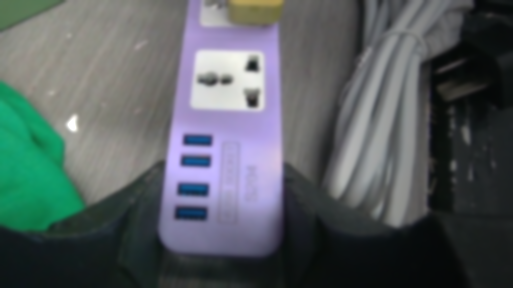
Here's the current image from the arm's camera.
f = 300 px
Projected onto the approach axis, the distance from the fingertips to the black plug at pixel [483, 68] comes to 3.8 centimetres.
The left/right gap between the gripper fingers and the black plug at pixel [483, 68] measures 13.0 centimetres to the right.
